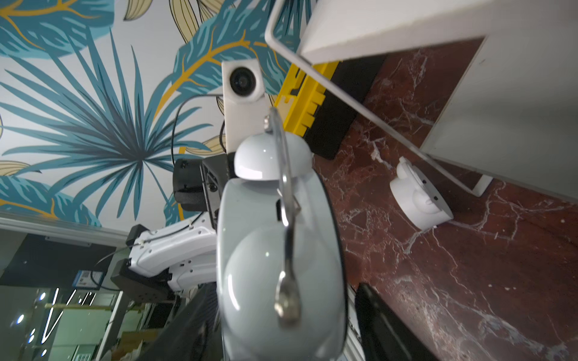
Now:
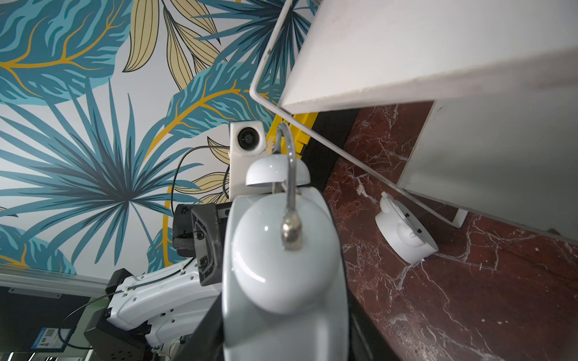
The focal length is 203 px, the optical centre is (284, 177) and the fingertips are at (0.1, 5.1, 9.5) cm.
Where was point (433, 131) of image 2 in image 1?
[470, 86]
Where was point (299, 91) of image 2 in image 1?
[324, 33]
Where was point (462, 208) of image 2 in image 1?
[488, 174]
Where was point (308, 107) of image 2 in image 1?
[329, 54]
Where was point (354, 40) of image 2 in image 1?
out of view
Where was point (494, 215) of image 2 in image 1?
[522, 182]
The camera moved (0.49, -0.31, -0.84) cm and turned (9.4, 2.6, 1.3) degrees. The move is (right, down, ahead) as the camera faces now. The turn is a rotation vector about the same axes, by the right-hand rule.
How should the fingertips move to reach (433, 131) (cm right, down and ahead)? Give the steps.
Match in image 1: (470, 86)
Lens distortion: small
With the camera's turn undone = (470, 86) rotated by (-9.4, -2.6, -1.3) degrees = (442, 123)
Disparity in x = 442 - 433 = 9 px, too small to triangulate
Estimated depth ≈ 22.7 cm
Right of the camera ≈ 16.7 cm
Down from the camera ≈ -4.9 cm
Offset = (right, down, depth) - fingertips = (16.7, -4.9, 22.7) - (0.1, 5.1, 9.5) = (16.6, -10.0, 13.2) cm
Between the fingers? no
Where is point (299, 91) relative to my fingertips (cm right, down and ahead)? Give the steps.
Match in image 1: (324, 33)
Lens distortion: small, but non-square pixels can throw off triangulation
Estimated depth ≈ 13.3 cm
Right of the camera ≈ 1.0 cm
Down from the camera ≈ -5.3 cm
Offset = (right, down, depth) - fingertips = (1.0, -5.3, 13.3) - (0.1, 5.1, 9.5) = (0.9, -10.4, 3.8) cm
Between the fingers? no
